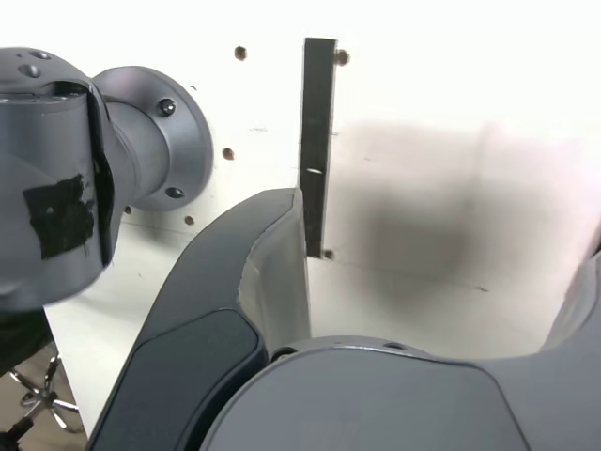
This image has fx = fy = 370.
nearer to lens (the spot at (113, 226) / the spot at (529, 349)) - The spot at (113, 226).
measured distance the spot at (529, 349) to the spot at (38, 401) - 212.9 cm.
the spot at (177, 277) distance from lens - 8.4 cm.
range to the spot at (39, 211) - 16.3 cm.
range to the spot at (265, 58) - 22.7 cm.
